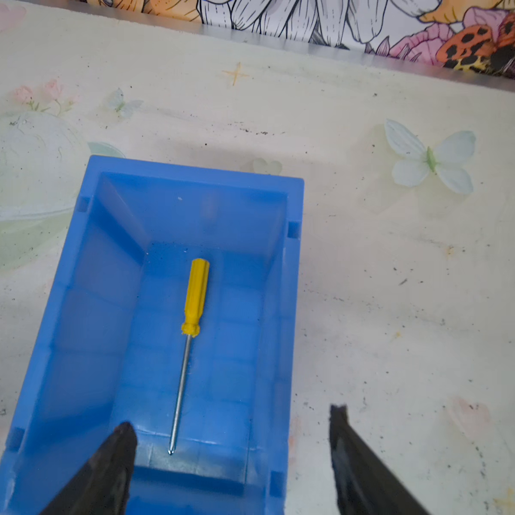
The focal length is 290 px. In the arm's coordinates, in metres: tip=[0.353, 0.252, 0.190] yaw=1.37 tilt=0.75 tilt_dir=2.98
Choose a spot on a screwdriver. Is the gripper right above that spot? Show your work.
Screwdriver: pixel (196, 294)
Spot straight below the gripper: (237, 385)
Gap right in the picture ≈ -0.037 m
Gap up in the picture ≈ 0.076 m
Picture right, in the arm's axes = (cos(yaw), sin(yaw)) = (cos(1.37), sin(1.37)) = (0.199, 0.980)
Picture up, in the arm's axes = (-sin(yaw), cos(yaw)) = (-0.980, 0.199)
Move = gap right × picture right + gap up × picture up = -0.037 × (0.199, 0.980) + 0.076 × (-0.980, 0.199) = (-0.082, -0.021) m
Target = tip + move = (0.353, 0.252) + (-0.082, -0.021) = (0.271, 0.231) m
Length of the move = √((-0.082)² + (-0.021)²) = 0.085 m
Lined up (within 0.02 m)? 0.085 ≥ 0.02, so no
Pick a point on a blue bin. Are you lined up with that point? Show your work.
Blue bin: pixel (95, 290)
Spot straight below the gripper: (237, 385)
Gap right in the picture ≈ -0.103 m
Gap up in the picture ≈ 0.068 m
Picture right, in the arm's axes = (cos(yaw), sin(yaw)) = (cos(1.37), sin(1.37)) = (0.199, 0.980)
Picture up, in the arm's axes = (-sin(yaw), cos(yaw)) = (-0.980, 0.199)
Move = gap right × picture right + gap up × picture up = -0.103 × (0.199, 0.980) + 0.068 × (-0.980, 0.199) = (-0.087, -0.087) m
Target = tip + move = (0.353, 0.252) + (-0.087, -0.087) = (0.266, 0.165) m
Length of the move = √((-0.087)² + (-0.087)²) = 0.123 m
Lined up (within 0.02 m)? 0.123 ≥ 0.02, so no
